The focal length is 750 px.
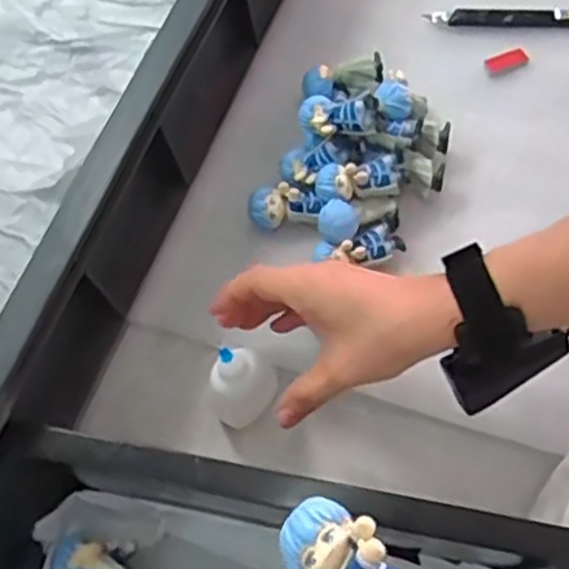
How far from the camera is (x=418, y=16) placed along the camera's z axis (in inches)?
23.63

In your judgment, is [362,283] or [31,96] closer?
[362,283]

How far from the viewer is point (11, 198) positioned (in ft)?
1.842

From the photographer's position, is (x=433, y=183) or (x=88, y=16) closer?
(x=433, y=183)

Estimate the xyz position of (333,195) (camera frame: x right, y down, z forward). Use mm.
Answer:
(34, -61, 505)

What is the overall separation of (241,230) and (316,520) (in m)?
0.304

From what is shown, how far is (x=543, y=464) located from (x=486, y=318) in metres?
0.141

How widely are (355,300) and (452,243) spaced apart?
0.527ft

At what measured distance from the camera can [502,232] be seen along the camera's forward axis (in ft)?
1.772

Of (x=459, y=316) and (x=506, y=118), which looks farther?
(x=506, y=118)

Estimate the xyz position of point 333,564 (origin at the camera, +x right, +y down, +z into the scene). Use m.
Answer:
(0.019, 0.099, 0.286)

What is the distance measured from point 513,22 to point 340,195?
0.233 m

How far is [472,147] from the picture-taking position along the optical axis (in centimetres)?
55.5

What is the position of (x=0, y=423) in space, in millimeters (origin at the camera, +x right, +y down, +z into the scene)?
(-139, 66, 401)

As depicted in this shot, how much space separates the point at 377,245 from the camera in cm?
50.6

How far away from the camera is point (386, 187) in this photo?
1.659ft

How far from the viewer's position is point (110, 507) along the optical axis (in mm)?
470

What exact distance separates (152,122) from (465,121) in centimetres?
24.1

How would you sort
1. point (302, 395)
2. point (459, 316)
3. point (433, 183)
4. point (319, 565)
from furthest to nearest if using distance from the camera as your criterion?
point (433, 183), point (302, 395), point (459, 316), point (319, 565)

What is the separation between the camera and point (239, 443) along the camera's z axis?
0.493 metres

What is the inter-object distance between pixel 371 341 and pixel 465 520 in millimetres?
97

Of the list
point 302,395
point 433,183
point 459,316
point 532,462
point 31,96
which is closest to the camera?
point 459,316

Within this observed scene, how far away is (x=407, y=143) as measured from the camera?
20.22 inches
